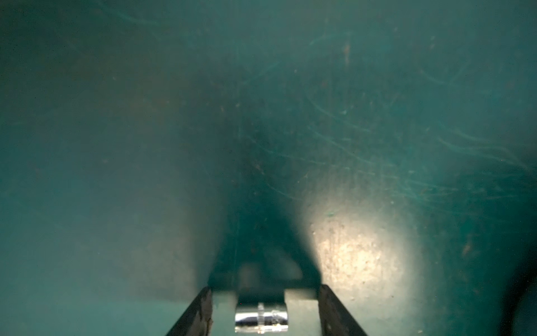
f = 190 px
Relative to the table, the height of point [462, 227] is 0 millimeters.
